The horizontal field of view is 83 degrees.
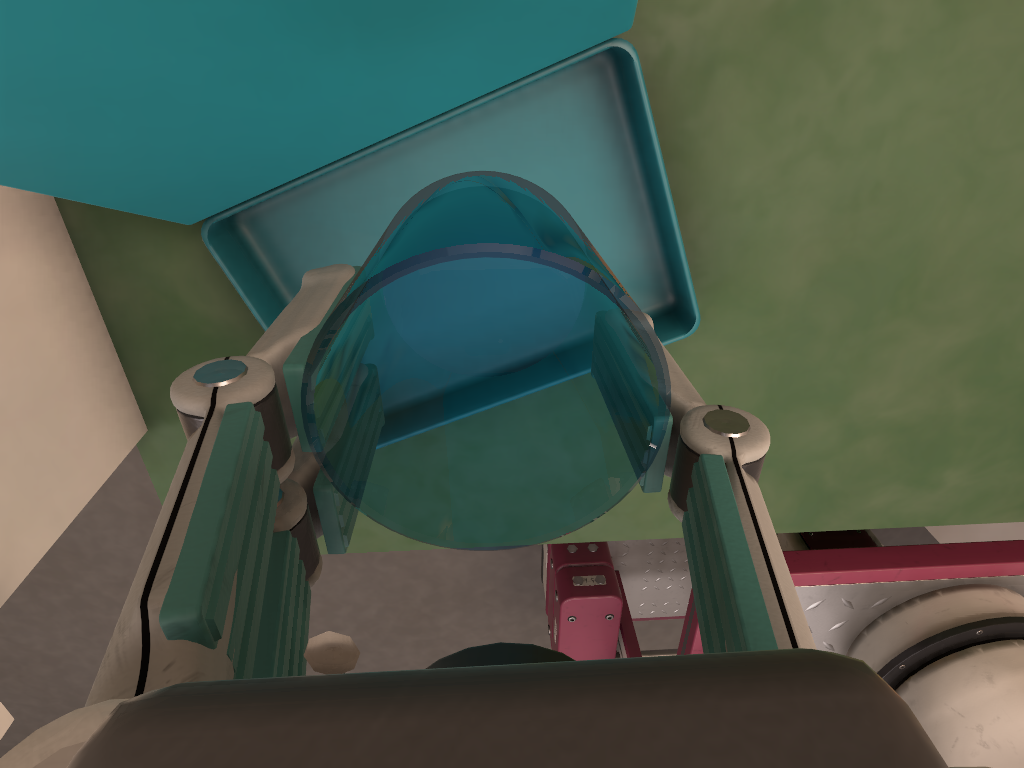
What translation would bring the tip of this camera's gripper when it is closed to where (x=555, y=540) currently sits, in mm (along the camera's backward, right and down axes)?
(-277, 37, 112)

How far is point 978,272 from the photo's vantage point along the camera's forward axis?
1.053 ft

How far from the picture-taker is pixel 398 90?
0.652ft

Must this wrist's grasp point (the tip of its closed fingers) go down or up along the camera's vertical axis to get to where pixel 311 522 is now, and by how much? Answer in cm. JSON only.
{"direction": "down", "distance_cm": 2.7}

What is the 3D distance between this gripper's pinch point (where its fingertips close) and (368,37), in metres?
0.106

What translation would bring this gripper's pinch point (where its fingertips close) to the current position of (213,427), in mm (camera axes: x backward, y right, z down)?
(54, -35, 7)

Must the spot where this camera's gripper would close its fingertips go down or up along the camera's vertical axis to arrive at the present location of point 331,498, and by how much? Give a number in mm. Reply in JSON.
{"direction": "down", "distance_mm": 22}

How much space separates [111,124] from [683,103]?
22.7cm

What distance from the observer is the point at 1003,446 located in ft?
1.272

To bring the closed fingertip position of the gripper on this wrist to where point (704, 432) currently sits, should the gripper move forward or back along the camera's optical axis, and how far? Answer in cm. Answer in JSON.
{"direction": "back", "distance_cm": 3.5}

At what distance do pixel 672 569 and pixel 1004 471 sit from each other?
942 mm

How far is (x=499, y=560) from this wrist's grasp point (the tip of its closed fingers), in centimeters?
151.7

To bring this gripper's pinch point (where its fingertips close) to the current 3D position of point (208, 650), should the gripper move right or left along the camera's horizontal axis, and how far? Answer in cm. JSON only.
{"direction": "left", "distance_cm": 2.4}

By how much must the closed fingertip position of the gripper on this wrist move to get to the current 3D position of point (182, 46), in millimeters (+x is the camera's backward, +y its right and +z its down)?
(-5, -72, -79)

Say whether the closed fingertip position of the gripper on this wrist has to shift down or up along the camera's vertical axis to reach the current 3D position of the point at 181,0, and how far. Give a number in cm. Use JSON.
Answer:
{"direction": "up", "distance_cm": 8.1}

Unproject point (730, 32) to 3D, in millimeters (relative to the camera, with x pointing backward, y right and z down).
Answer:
(-255, 96, -155)

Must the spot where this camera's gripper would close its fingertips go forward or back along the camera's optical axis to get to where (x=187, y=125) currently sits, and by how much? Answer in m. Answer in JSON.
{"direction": "forward", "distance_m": 0.039}

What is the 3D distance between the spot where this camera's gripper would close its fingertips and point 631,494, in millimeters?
283

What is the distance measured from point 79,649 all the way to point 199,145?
2.047 m

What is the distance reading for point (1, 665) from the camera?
167.9 centimetres
